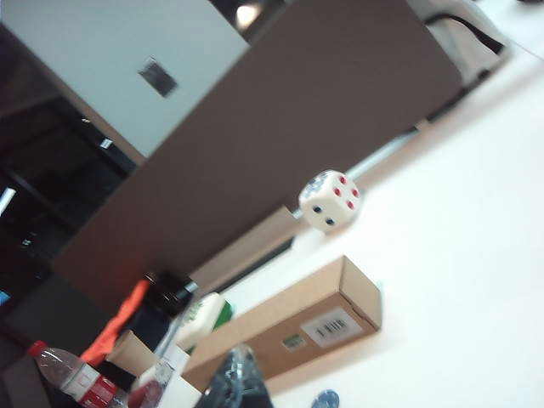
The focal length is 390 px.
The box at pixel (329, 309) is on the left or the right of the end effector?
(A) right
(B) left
(A)
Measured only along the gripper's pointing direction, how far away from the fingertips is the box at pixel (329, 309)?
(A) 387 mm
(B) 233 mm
(B)
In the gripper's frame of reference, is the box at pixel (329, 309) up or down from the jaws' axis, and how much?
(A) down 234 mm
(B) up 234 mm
(A)
